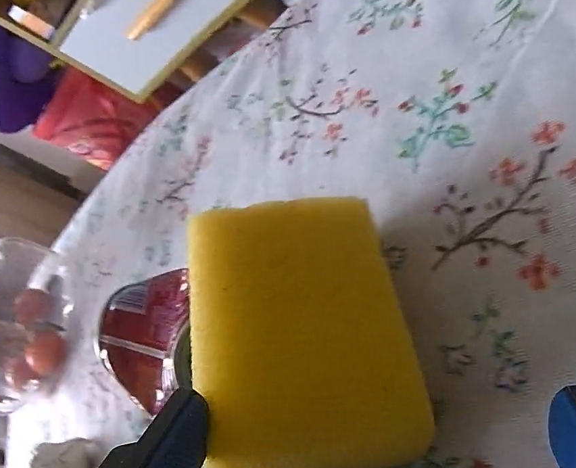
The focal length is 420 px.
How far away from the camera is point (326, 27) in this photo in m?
0.269

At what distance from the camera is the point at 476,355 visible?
125mm

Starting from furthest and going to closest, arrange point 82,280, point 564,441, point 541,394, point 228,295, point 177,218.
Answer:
1. point 82,280
2. point 177,218
3. point 228,295
4. point 541,394
5. point 564,441

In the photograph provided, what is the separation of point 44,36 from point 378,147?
82.8 cm

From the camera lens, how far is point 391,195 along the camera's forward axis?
6.94 inches

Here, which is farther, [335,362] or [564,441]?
[335,362]

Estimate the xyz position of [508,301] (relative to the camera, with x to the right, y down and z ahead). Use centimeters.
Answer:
(6.3, 2.0, 12.3)

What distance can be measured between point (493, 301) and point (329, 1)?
23.5 cm

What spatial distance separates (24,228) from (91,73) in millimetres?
935

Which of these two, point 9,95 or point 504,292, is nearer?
point 504,292

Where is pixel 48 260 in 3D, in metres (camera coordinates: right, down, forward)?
(-0.213, 0.021, 0.375)

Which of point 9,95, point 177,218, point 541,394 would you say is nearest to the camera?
point 541,394

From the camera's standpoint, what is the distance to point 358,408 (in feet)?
0.361

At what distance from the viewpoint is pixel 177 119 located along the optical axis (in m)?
0.389

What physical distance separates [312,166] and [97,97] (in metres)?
0.896

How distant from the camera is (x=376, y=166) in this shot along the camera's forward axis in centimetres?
18.9

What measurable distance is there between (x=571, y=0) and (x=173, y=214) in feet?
0.884

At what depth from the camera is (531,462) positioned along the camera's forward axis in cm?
9.9

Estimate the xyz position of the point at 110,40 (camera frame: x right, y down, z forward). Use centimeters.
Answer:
(-33.0, -34.0, 75.1)

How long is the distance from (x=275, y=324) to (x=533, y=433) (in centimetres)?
7.5

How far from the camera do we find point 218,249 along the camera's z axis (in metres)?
0.138

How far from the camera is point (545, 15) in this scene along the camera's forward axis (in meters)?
0.150

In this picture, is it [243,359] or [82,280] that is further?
[82,280]
